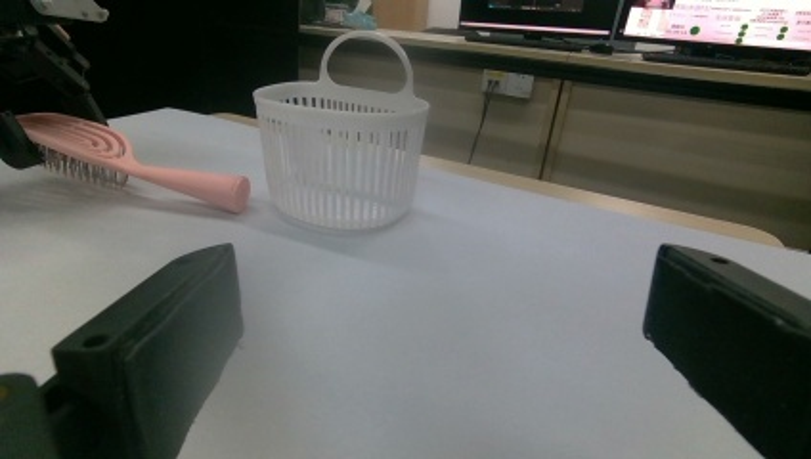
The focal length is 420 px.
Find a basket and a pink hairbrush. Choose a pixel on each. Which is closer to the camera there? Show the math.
Basket: at (341, 131), depth ≈ 28.8 cm
Pink hairbrush: at (85, 148), depth ≈ 33.4 cm
Comparison: 28.8 < 33.4
Answer: basket
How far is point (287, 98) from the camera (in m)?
0.36
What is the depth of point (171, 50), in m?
1.09
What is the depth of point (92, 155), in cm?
33.2
